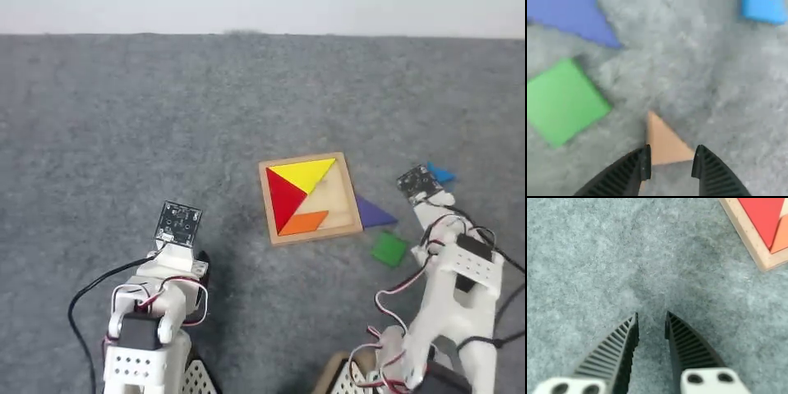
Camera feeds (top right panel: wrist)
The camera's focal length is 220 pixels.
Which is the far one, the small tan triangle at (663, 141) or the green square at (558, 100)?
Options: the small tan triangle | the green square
the small tan triangle
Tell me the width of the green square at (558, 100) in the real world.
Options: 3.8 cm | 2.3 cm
3.8 cm
